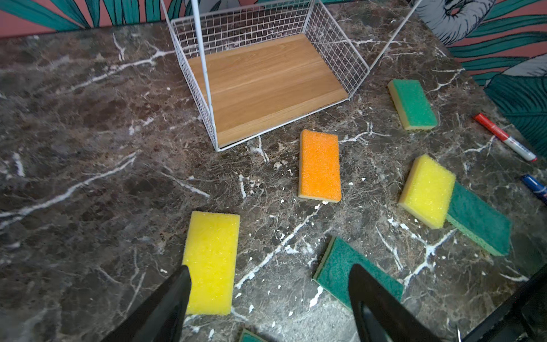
<question>In a Ken Burns effect going from the yellow sponge @ (x=213, y=230) to the dark green sponge @ (x=340, y=257), does the view drift left or right?</question>
<answer>Right</answer>
<question>Suppose a hand presses on the camera-view left side of the dark green sponge @ (x=340, y=257) and shoves it sideways; will the dark green sponge @ (x=340, y=257) go toward the gripper or away from the gripper?</question>
<answer>Away from the gripper</answer>
<question>To push the yellow sponge @ (x=213, y=230) toward the orange sponge @ (x=320, y=163), should I put my hand on the left or right side of the yellow sponge @ (x=213, y=230), as seen from the camera?</question>
<answer>Left</answer>
